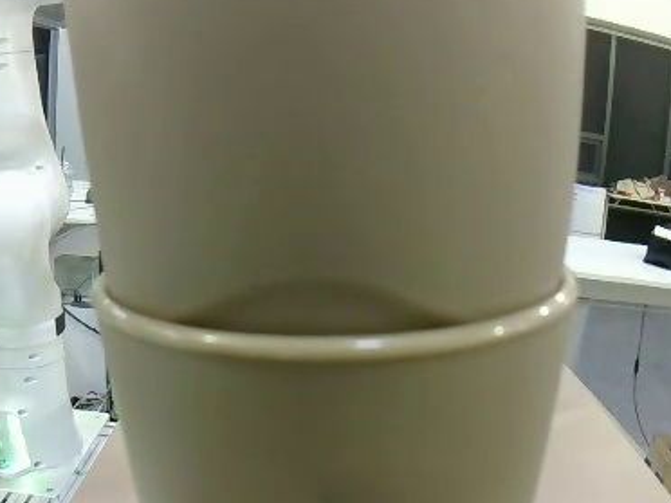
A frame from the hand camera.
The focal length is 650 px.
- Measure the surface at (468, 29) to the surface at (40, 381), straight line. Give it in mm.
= 819
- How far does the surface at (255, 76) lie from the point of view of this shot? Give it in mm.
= 66
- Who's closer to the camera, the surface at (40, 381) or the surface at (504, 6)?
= surface at (504, 6)
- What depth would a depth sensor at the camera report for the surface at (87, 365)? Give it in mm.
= 2635
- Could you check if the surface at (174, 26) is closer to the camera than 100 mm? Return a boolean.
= True
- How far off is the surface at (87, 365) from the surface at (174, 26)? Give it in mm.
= 2830
